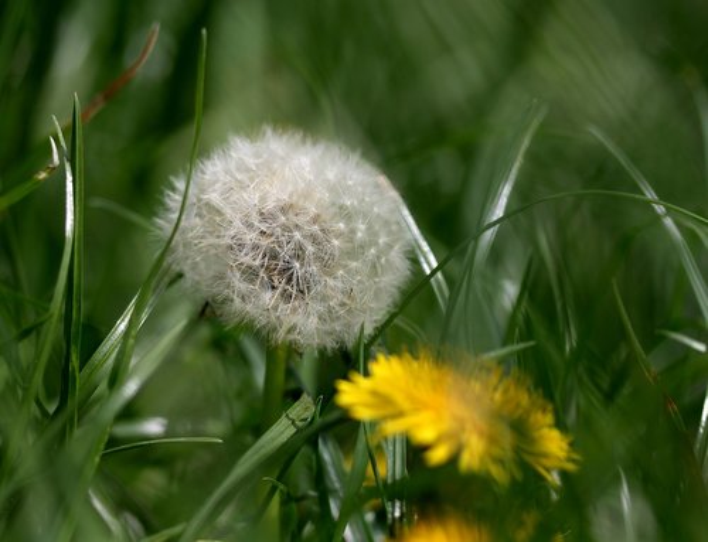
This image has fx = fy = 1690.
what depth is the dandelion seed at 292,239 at It's 281 mm away.
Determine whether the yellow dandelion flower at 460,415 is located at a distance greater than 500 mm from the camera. Nope
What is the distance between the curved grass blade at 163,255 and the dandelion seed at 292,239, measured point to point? Estimated: 21 mm.
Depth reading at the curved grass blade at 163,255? 277 mm.
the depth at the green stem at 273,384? Around 288 mm.
